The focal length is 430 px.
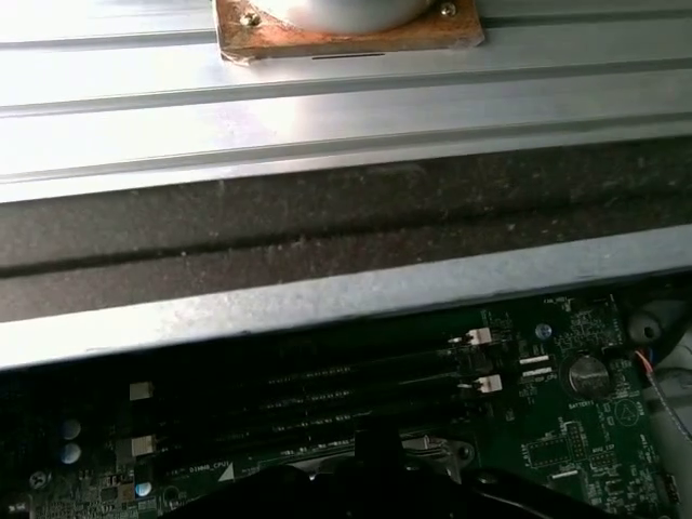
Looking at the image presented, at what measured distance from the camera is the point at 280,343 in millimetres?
193

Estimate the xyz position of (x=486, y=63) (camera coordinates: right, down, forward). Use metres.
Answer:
(0.086, -0.125, 0.263)

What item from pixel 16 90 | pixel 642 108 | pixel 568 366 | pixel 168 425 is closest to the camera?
pixel 168 425

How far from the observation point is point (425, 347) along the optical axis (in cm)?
19.7

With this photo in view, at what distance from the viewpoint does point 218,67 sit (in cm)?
24.3

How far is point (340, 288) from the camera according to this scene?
0.051 metres

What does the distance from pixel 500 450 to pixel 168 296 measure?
0.189m

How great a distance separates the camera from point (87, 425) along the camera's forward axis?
17.6 centimetres

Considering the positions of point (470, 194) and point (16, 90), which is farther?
point (16, 90)

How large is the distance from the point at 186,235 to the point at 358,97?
0.222 meters

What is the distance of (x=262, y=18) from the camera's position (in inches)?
9.67

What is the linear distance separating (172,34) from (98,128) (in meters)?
0.071

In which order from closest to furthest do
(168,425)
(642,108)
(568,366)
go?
1. (168,425)
2. (568,366)
3. (642,108)

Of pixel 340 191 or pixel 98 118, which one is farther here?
pixel 98 118

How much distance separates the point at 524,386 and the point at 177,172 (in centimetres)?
20.6

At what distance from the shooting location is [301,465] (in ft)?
0.597

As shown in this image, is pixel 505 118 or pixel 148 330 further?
pixel 505 118

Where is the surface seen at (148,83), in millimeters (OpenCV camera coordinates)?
(-111, -101, 237)

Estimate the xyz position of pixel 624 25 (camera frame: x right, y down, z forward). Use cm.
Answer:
(18.8, -16.2, 28.6)

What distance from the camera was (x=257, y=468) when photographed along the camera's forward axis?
0.592ft

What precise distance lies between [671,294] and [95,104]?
33.7 centimetres

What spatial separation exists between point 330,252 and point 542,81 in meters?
0.271

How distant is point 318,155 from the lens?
0.238 metres
